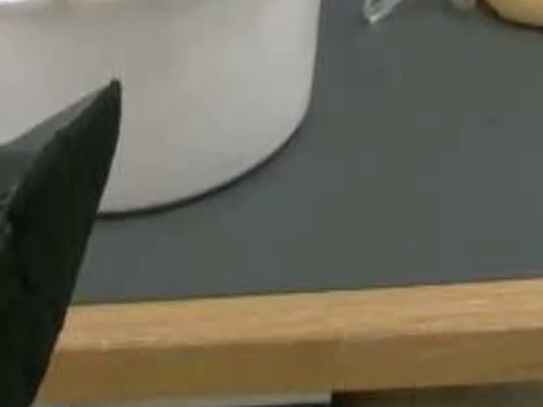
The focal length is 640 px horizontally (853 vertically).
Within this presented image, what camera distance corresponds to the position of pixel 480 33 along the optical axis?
1.405 feet

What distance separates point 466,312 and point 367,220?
62 millimetres

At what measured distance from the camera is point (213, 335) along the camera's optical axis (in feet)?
0.866

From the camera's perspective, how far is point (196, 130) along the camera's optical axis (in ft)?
0.980

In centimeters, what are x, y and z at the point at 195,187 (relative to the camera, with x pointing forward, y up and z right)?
(31.6, 0.7, -3.6)

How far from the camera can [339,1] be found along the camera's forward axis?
0.505 metres

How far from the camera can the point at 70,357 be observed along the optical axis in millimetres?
270

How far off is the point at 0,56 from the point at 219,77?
3.65 inches

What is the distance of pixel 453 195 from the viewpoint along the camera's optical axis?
0.307 meters

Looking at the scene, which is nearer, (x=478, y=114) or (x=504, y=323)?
(x=504, y=323)

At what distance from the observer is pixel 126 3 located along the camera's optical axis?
0.254 metres

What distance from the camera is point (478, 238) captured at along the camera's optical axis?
282 mm

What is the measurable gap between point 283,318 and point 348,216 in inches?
2.33

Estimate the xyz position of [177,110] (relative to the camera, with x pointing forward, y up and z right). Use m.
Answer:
(0.289, 0.032, -0.042)

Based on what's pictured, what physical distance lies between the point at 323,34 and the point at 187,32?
0.692ft

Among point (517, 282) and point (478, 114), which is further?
point (478, 114)

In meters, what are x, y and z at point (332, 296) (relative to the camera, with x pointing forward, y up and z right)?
(0.271, -0.029, 0.027)

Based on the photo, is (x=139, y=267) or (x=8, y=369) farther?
(x=139, y=267)

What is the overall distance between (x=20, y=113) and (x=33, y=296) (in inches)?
8.32

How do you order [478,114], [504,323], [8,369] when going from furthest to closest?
[478,114] → [504,323] → [8,369]

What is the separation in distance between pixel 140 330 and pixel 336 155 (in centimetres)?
12.9

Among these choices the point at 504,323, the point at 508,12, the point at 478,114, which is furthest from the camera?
the point at 508,12

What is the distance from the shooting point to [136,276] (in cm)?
28.9
